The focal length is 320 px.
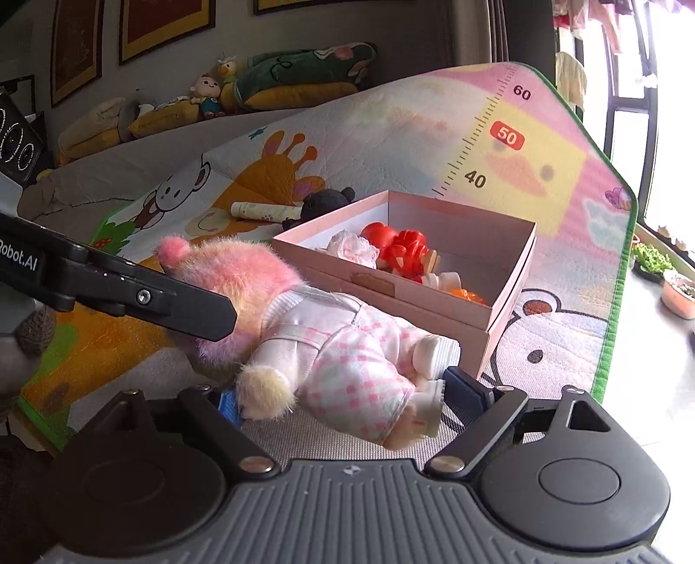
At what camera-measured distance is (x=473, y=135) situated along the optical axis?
17.36 inches

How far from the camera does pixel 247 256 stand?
0.147 metres

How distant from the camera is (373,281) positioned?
22.6 cm

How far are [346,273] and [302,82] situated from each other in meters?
1.040

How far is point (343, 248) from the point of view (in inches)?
10.63

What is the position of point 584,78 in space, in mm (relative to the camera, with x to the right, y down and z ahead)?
(1051, -975, 936)

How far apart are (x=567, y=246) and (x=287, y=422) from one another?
401 mm

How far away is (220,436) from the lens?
2.59 inches

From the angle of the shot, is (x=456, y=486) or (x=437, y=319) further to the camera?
(x=437, y=319)

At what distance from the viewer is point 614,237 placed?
0.348m

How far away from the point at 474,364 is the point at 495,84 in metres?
0.493

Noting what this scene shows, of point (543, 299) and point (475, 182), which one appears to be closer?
point (543, 299)

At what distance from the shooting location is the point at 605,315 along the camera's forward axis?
0.852 feet

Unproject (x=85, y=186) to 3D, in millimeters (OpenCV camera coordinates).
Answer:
(-1522, -610, 1301)

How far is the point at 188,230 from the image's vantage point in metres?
0.522

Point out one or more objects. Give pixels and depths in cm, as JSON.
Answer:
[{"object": "plush doll", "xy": [331, 342], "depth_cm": 12.7}]

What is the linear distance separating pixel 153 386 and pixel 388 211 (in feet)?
1.099

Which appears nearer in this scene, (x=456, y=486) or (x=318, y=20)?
(x=456, y=486)
